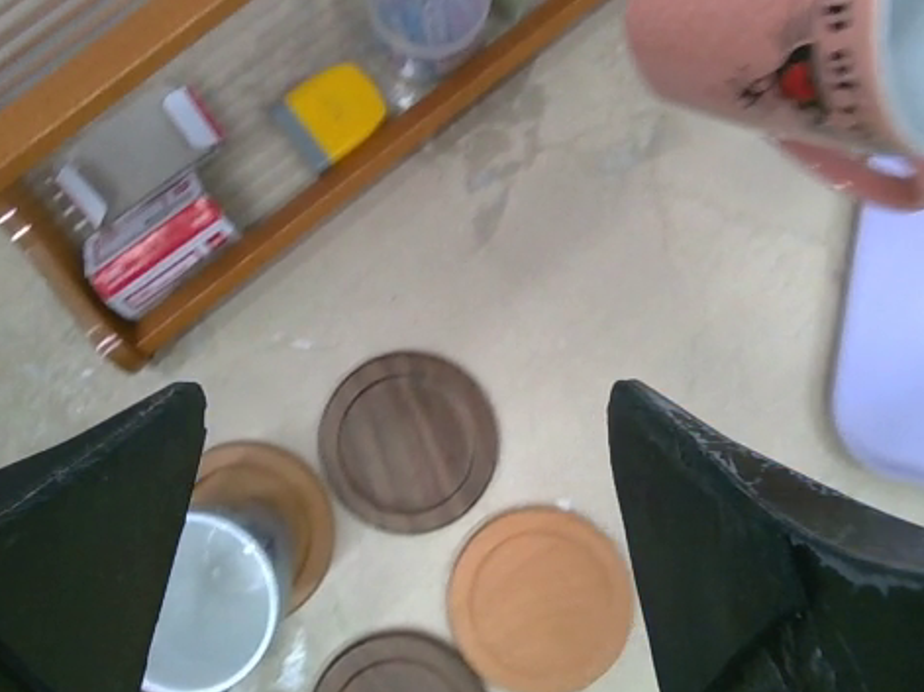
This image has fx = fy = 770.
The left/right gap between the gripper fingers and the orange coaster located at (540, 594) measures 54mm right.
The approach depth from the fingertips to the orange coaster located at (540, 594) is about 52mm.
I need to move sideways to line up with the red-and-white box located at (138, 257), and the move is 138mm left.
